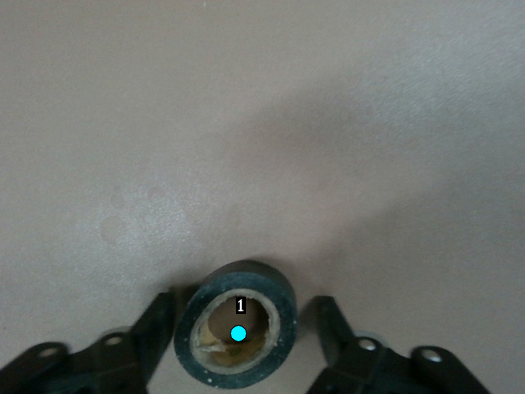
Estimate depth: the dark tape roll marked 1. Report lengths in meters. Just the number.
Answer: 0.15
